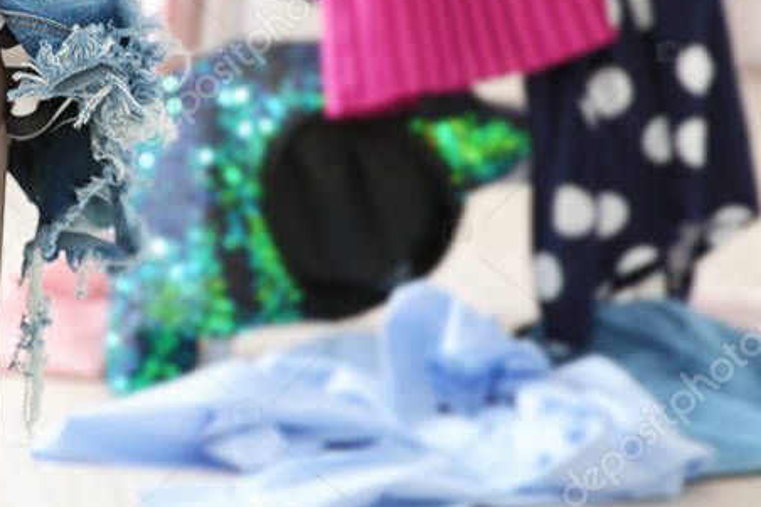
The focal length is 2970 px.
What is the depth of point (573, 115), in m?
2.937
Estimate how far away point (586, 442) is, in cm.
267.7
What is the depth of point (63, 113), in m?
2.221
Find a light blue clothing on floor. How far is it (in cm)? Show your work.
Position in the image: (388, 430)
Edge pixels: (36, 450), (704, 450)
Size in pixels = 704 - 36 = 668 px
Real size ≈ 61.9 cm
Distance = focal length · real size / size in pixels = 2970 · 61.9 / 668 = 275.2 cm
